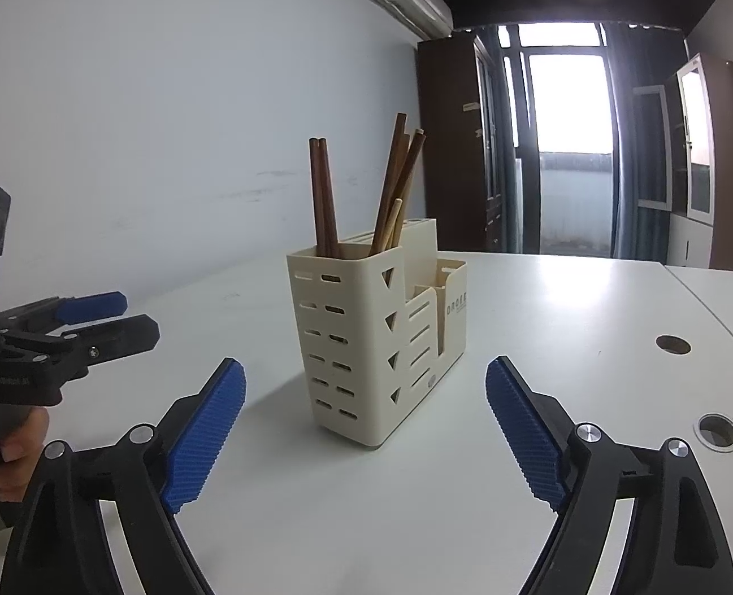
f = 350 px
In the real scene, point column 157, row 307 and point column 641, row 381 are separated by 87.7 cm, point to point.
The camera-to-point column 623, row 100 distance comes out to 191.8 cm.
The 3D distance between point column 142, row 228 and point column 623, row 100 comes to 327.3 cm.
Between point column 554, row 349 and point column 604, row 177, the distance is 298.9 cm.
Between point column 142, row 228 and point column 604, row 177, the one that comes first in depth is point column 142, row 228.
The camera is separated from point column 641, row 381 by 29.6 cm.
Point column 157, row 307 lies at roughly 68.2 cm from the camera.
